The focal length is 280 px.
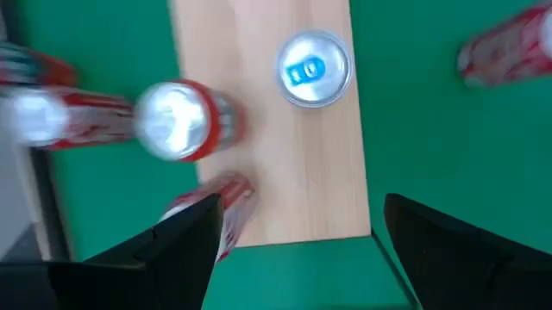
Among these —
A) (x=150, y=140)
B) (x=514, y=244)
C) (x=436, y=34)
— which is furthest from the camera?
(x=436, y=34)

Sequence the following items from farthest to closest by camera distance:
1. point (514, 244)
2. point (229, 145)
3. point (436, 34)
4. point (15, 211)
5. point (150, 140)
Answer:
point (15, 211)
point (436, 34)
point (229, 145)
point (150, 140)
point (514, 244)

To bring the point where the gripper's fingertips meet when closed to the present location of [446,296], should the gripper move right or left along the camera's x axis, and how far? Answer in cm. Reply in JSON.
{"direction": "right", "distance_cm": 3.5}

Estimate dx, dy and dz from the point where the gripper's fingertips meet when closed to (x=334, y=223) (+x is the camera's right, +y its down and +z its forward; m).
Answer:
(0.055, 0.058, 0.216)

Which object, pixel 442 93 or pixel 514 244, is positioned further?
pixel 442 93

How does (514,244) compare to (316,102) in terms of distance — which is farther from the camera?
(316,102)

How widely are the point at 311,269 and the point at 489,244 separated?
34.3 cm

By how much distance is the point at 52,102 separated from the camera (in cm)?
25.6

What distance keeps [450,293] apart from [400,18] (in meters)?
0.355

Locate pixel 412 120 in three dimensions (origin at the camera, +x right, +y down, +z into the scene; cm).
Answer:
(16.9, -4.6, 35.2)

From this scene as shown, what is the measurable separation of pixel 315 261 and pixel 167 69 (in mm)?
324

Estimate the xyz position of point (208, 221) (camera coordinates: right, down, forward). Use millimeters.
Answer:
(-22, 20, 88)

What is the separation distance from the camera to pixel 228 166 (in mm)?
327

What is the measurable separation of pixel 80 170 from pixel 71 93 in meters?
0.165

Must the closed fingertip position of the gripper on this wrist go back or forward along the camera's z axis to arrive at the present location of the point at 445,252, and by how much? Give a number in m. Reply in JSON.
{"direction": "back", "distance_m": 0.036}

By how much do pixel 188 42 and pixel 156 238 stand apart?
295mm

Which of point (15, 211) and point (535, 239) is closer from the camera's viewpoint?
point (535, 239)

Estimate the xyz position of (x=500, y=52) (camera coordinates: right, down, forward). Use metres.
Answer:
(0.216, -0.102, 0.268)

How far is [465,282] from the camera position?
0.220ft

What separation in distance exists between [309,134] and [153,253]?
268 millimetres

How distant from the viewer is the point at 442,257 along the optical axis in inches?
2.93

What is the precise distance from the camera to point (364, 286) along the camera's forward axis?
0.379 m

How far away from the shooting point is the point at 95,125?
0.964 feet

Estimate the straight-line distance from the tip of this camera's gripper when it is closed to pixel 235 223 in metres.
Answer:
0.134

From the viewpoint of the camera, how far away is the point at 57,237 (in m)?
0.397

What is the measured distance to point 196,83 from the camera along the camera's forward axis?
0.692 ft

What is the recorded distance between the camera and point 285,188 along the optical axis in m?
0.326
